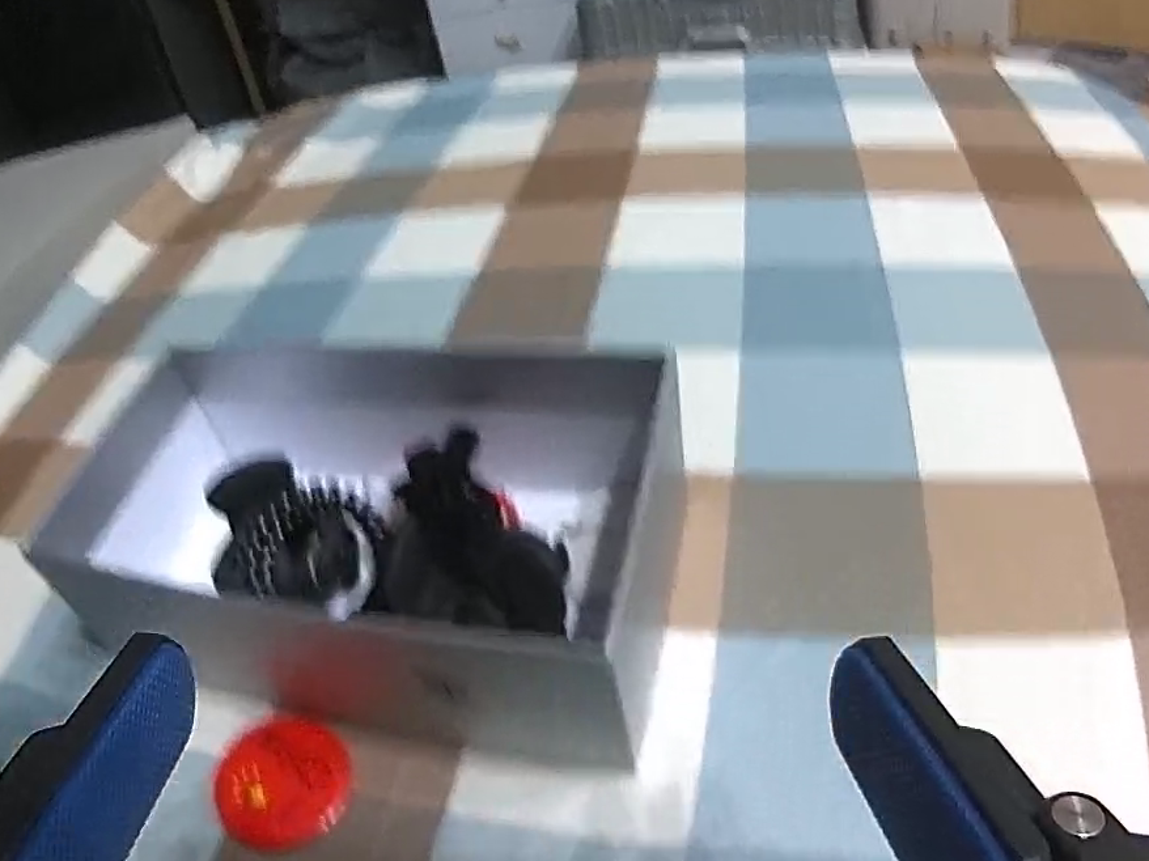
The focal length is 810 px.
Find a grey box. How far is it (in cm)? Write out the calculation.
Pixel: (126, 546)
Edges: (324, 717), (385, 349)
Size in the image = sqrt((385 - 324)^2 + (717 - 349)^2) = 373 px
Actual size ≈ 11.1 cm
Depth = focal length * actual size / size in the image = 810 * 11.1 / 373 = 24.1 cm
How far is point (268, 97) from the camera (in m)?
1.858
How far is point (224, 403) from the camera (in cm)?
28.3
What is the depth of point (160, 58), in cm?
165.7
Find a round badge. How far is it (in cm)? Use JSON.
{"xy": [285, 776], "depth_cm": 20.3}
